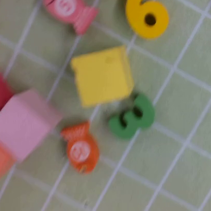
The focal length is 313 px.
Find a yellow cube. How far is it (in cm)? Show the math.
Position in the image: (103, 75)
Edge pixels: (97, 51), (109, 102)
Span in pixels = √((109 - 97)² + (102 - 51)²) = 52 px
Physical span ≈ 3.6 cm
Depth = focal length × physical span / span in pixels = 313 × 3.6 / 52 = 21.7 cm
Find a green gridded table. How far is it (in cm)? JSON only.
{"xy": [207, 118], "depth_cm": 25.3}
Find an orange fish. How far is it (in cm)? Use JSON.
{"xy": [81, 149], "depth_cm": 25.1}
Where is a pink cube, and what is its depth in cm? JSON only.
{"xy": [22, 124], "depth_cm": 22.7}
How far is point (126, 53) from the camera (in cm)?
24.3
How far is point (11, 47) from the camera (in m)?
0.254
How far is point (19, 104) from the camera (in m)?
0.226
